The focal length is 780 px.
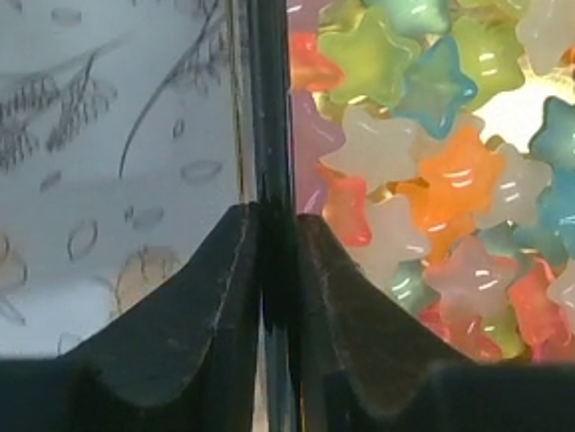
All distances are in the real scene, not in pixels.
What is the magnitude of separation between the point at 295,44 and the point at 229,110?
2.5 centimetres

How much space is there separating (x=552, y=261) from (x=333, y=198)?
0.060 m

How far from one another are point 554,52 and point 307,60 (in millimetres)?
56

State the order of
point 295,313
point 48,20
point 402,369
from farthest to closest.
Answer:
point 48,20 → point 295,313 → point 402,369

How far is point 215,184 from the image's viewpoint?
0.178 m

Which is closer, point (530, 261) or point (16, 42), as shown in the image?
point (16, 42)

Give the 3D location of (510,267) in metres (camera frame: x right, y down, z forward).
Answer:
(0.052, 0.012, 0.185)

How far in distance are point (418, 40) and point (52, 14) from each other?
0.076m

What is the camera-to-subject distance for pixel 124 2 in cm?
15.9

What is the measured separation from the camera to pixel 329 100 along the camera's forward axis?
0.524 feet

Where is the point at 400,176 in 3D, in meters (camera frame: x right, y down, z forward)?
(0.024, -0.009, 0.168)

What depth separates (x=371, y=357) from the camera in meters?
0.081

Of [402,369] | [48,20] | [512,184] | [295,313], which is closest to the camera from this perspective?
[402,369]

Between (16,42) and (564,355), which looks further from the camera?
(564,355)

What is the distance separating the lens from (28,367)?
35mm

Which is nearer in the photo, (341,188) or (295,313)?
(295,313)

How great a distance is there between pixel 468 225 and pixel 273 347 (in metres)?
0.061

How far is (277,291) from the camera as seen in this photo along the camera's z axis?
0.140m

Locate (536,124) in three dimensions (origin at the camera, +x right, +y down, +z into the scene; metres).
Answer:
(0.056, -0.021, 0.174)

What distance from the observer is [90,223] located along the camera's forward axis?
0.176 m

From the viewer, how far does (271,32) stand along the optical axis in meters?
0.135

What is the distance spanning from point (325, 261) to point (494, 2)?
0.261 feet

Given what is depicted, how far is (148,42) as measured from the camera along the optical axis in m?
0.163
